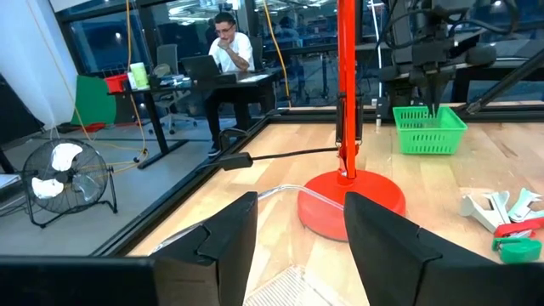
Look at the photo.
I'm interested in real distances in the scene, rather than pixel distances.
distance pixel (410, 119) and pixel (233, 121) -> 2.800 m or so.
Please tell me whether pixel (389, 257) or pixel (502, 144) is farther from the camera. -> I'd go with pixel (502, 144).
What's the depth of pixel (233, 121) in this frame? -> Its depth is about 3.299 m.
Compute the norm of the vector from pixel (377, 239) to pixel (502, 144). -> 0.629 m
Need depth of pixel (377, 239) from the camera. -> 0.077 m, roughly.
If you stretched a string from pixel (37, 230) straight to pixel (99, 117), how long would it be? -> Close to 2.114 m.
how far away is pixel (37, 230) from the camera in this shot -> 2.035 m or so.
